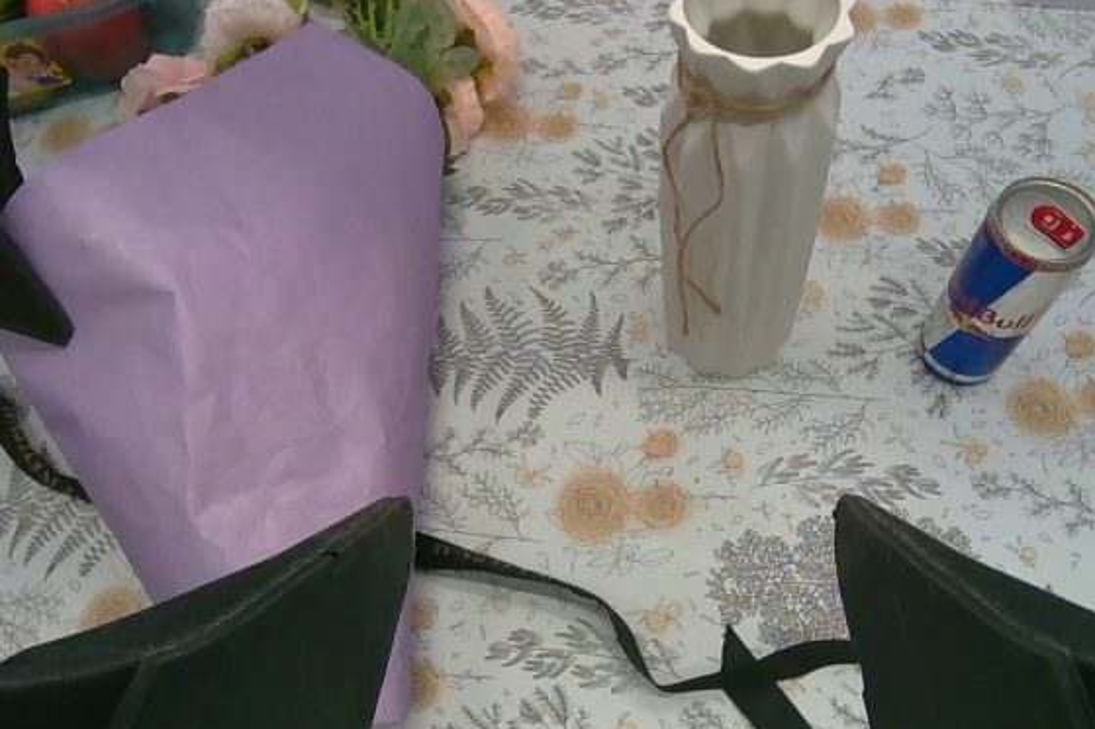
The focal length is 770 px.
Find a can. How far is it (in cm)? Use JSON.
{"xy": [1039, 234], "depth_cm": 36.4}
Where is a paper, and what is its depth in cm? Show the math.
Location: (238, 247)
Edges: (48, 428), (438, 223)
Size in pixels = sqrt((438 - 48)^2 + (428 - 223)^2) = 441 px
Real size ≈ 23.6 cm
Distance from the camera = focal length * real size / size in pixels = 770 * 23.6 / 441 = 41.2 cm
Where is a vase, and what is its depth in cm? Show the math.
Location: (759, 12)
Edges: (662, 153), (828, 164)
Size in pixels = sqrt((828 - 662)^2 + (164 - 153)^2) = 166 px
Real size ≈ 7.1 cm
Distance from the camera = focal length * real size / size in pixels = 770 * 7.1 / 166 = 32.9 cm
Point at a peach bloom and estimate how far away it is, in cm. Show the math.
Location: (159, 81)
Edges: (120, 97), (198, 60)
Size in pixels = sqrt((198 - 120)^2 + (97 - 60)^2) = 86 px
Real size ≈ 6.2 cm
Distance from the camera = focal length * real size / size in pixels = 770 * 6.2 / 86 = 55.5 cm
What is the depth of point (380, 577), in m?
0.129
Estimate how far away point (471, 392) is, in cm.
49.4
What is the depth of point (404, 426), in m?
0.428
